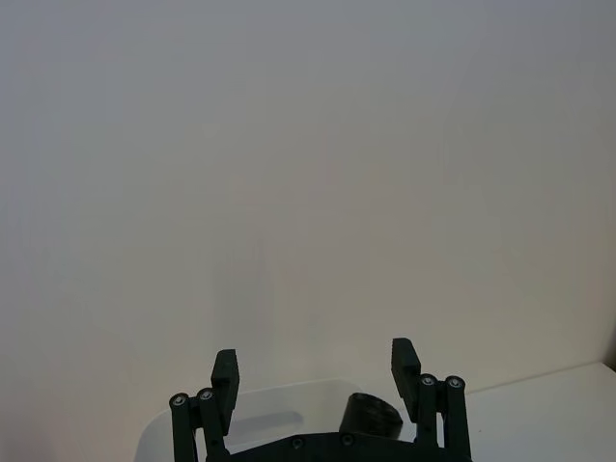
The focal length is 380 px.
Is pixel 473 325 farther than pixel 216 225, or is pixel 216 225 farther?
pixel 473 325

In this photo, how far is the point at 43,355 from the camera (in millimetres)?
324

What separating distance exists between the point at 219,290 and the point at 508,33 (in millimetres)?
325

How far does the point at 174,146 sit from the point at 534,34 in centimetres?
30.6

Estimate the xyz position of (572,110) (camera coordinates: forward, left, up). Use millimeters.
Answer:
(351, -244, 112)

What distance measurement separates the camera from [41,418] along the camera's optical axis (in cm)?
34.7

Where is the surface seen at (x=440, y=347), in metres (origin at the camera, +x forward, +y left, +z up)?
(0.429, -0.150, -0.132)

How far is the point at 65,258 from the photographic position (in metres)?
0.297

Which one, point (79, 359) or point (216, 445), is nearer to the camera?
point (216, 445)

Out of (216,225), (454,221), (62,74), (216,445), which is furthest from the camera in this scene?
(454,221)

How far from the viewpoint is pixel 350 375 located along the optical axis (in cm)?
41.4

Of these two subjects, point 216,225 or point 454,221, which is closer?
point 216,225

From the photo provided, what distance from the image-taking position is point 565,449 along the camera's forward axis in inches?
15.42

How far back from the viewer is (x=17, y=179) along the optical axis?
10.58 inches

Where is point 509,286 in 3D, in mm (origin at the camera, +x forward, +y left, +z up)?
(417, -221, -62)

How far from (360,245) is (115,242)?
210 mm

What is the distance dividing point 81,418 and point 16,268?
0.537 feet

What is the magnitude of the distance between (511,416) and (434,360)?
10.6 centimetres

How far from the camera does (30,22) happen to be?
0.237 metres

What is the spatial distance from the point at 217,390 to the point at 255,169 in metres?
0.198

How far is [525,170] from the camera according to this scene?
0.364 metres

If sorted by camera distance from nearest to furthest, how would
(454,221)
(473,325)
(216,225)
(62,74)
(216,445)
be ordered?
(216,445)
(62,74)
(216,225)
(454,221)
(473,325)

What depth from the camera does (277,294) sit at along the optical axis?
1.161 ft
